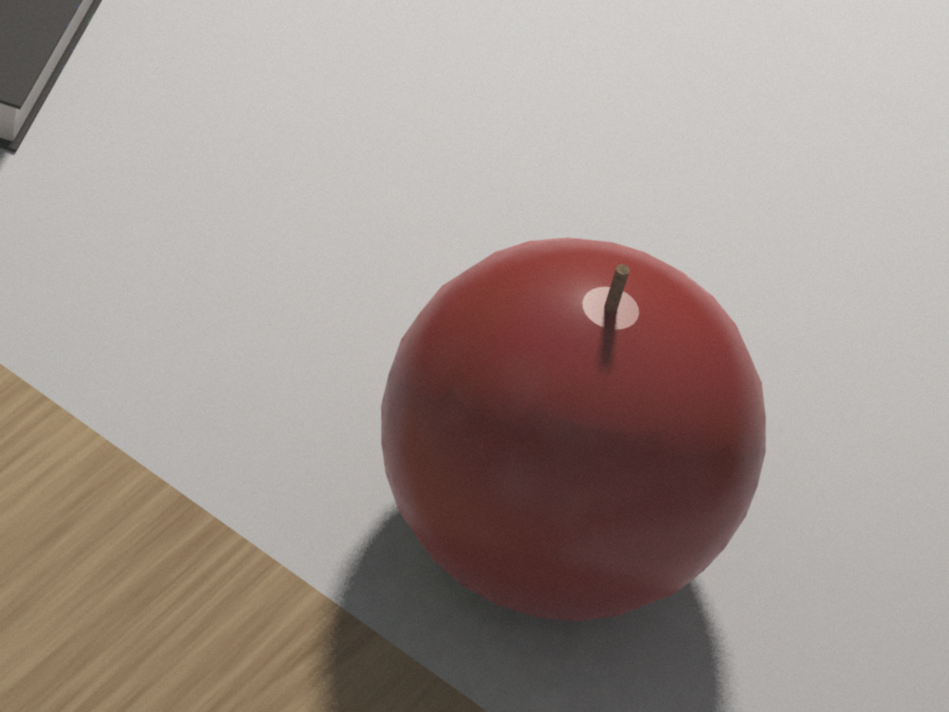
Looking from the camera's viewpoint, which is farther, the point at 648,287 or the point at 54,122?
the point at 54,122

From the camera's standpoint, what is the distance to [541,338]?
1.814 feet

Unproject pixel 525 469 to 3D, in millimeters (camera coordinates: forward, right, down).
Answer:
(549, 9, 20)

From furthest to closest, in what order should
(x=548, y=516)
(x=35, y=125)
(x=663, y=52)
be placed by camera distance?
1. (x=663, y=52)
2. (x=35, y=125)
3. (x=548, y=516)

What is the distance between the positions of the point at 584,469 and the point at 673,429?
18mm

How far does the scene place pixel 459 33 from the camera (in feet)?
2.307

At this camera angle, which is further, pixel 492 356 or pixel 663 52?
pixel 663 52

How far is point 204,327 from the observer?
2.061ft

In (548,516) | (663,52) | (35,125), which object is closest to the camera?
(548,516)

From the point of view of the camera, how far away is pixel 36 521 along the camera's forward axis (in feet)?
1.925

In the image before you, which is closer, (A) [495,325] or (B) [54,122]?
(A) [495,325]

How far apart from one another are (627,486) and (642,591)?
0.026 metres

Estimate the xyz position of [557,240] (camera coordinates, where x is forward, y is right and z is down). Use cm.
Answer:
(57.7, 1.6, -2.2)

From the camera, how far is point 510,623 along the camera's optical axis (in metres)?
0.592

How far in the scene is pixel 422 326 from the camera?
1.873 ft

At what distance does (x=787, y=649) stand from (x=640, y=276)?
84 millimetres

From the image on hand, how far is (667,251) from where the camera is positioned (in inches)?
26.29

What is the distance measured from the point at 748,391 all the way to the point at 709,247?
10.8 centimetres

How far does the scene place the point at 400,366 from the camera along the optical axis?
57.2 cm

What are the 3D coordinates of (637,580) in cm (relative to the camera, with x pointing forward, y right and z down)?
(56.2, 3.0, 4.1)

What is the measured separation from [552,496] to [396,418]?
37mm

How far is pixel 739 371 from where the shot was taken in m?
0.567

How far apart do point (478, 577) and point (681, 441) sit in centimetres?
4.7
